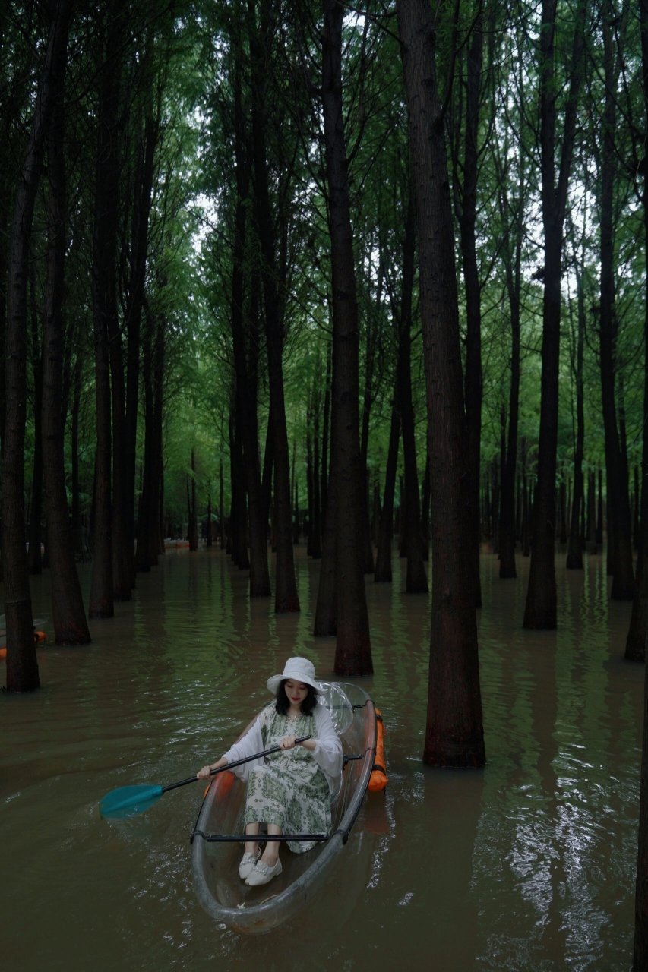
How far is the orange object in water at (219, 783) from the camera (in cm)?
483.2
